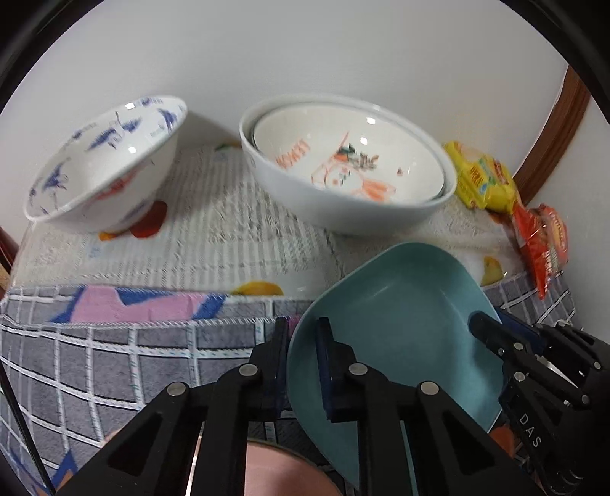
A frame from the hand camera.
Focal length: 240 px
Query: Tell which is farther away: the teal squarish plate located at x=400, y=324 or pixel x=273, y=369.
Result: the teal squarish plate located at x=400, y=324
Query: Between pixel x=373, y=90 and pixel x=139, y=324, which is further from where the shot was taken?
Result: pixel x=373, y=90
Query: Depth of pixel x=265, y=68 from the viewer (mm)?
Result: around 192 millimeters
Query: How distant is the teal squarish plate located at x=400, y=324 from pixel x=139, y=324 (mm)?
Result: around 168 millimeters
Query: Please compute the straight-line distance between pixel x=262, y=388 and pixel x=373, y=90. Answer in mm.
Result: around 327 millimeters
